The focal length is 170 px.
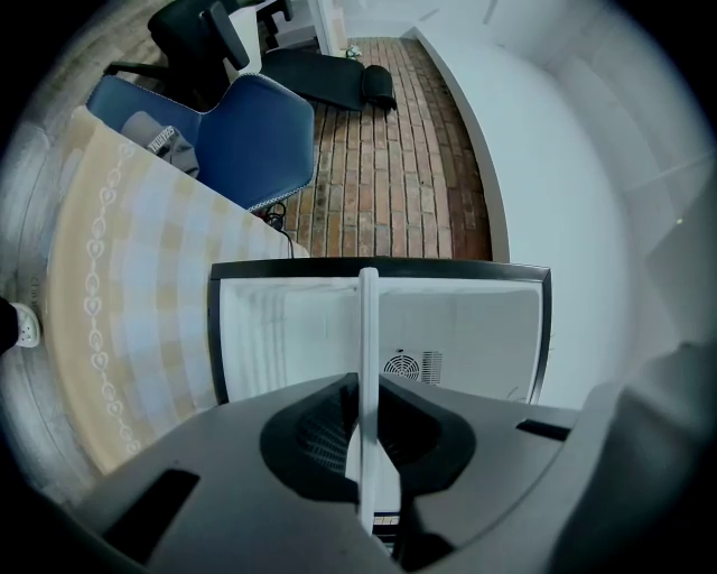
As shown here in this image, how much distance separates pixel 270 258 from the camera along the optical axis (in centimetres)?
37.5

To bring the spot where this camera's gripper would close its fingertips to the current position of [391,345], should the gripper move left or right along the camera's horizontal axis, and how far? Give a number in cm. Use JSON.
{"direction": "right", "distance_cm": 6.6}

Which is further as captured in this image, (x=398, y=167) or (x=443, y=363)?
(x=398, y=167)

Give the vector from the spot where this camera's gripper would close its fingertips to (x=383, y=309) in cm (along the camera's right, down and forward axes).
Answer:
(4.7, -0.3, 27.6)

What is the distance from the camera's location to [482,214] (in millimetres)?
580

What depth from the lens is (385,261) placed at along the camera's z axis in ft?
0.572

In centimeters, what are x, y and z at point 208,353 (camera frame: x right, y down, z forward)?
(-23.3, 10.1, 20.0)

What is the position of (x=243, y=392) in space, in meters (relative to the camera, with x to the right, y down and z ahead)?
(-0.177, 0.160, 0.203)

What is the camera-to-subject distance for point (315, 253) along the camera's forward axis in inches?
24.40

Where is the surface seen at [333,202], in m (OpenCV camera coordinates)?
(-0.105, -0.338, 0.617)

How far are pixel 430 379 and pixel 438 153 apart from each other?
87.9 cm

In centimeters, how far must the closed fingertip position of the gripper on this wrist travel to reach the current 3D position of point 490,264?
17.8

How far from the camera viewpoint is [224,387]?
18.4 centimetres

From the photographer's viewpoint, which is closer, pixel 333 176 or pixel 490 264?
pixel 490 264

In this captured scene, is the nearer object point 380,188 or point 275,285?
point 275,285

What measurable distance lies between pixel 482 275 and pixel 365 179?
0.621m

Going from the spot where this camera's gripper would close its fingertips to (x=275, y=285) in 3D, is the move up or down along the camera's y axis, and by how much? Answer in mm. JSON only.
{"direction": "up", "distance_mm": 57}

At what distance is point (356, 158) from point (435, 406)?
32.29 inches

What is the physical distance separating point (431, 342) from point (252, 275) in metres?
0.386

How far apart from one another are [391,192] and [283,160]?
1.330 ft

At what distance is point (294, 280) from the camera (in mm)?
181

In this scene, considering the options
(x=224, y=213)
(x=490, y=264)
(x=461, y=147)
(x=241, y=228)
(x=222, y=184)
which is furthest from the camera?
(x=461, y=147)

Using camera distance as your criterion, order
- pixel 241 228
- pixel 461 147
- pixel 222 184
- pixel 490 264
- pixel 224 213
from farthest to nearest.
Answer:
pixel 461 147 → pixel 222 184 → pixel 241 228 → pixel 224 213 → pixel 490 264

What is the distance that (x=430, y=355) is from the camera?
0.374 metres

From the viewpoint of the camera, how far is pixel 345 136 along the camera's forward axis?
0.620 meters

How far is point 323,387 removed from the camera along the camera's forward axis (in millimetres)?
84
